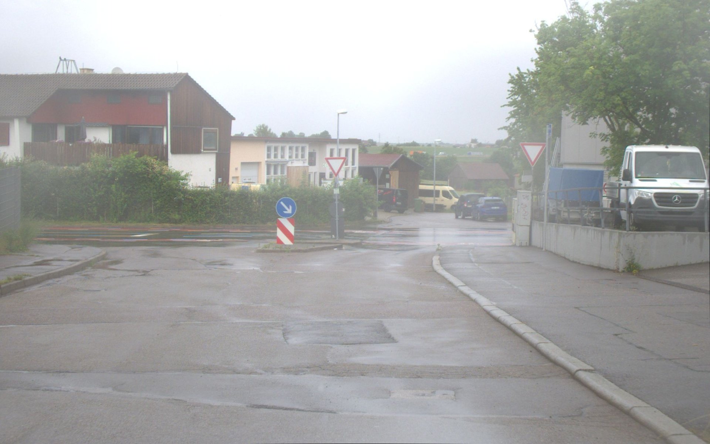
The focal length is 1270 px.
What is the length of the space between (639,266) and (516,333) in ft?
30.9

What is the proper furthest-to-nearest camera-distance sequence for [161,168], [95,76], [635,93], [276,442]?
[95,76] > [161,168] > [635,93] > [276,442]

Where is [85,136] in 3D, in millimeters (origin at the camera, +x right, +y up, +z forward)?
(-16506, 4960, 78326)

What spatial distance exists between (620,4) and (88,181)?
3450 cm

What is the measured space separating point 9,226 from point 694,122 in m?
20.3

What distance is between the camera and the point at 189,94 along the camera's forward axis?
7385cm

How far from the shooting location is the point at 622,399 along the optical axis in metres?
9.70

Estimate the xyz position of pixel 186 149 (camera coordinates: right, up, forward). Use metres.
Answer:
(-9.67, 3.94, 73.69)

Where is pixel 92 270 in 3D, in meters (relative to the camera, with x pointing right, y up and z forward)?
(-5.66, -1.14, 27.53)

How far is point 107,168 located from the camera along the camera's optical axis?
216 ft

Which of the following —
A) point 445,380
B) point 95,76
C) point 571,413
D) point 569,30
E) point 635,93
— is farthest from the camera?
point 95,76

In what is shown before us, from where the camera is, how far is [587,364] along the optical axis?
11.5m

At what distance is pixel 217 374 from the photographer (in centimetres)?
1142

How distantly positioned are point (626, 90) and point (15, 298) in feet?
72.7

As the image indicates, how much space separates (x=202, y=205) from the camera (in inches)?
2559

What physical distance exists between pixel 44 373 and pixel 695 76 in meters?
27.9

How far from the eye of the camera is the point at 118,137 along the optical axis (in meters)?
76.5

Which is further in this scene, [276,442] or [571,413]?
[571,413]

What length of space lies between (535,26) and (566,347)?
27.5 meters

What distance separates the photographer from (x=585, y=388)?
1042 centimetres

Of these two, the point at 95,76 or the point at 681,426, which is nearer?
the point at 681,426

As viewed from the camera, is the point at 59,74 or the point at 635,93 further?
the point at 59,74

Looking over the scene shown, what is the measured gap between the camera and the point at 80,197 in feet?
216
